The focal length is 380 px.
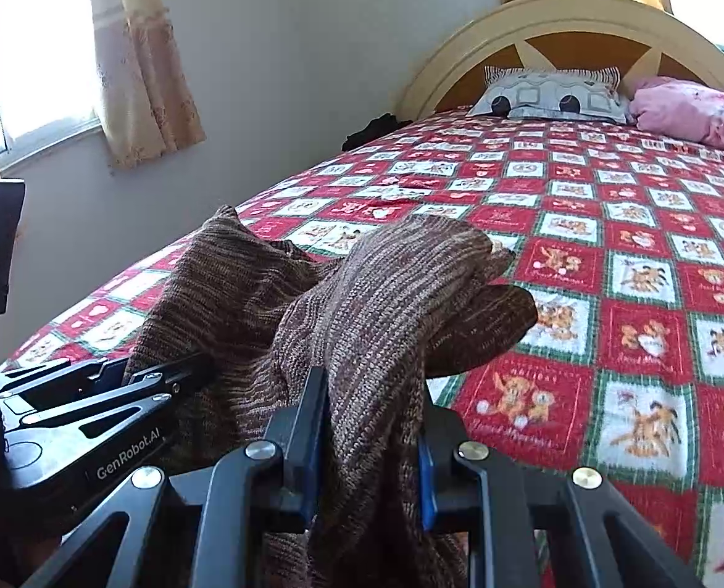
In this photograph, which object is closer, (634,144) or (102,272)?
(634,144)

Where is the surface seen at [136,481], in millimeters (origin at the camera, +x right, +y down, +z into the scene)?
(-46, 39, 60)

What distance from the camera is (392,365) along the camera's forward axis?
0.096m

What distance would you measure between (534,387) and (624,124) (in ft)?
4.136

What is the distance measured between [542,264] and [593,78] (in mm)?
1302

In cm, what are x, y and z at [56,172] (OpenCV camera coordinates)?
(-104.7, -40.2, 93.2)

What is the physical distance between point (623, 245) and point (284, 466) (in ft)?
1.493

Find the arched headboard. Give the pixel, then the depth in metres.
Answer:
(574, 21), 1.088 metres

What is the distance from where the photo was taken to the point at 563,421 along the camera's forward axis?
21.7 cm

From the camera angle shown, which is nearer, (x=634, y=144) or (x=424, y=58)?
(x=634, y=144)

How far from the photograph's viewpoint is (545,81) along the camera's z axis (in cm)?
114.3

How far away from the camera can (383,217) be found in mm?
562

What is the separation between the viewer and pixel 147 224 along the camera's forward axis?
1.272 meters

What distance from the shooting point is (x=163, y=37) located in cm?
105.3

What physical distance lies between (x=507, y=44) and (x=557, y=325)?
1.586 meters

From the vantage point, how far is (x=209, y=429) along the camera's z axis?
0.155 m

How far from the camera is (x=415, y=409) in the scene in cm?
9.4

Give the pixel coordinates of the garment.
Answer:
(376,299)

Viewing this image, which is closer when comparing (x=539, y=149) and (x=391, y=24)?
(x=539, y=149)
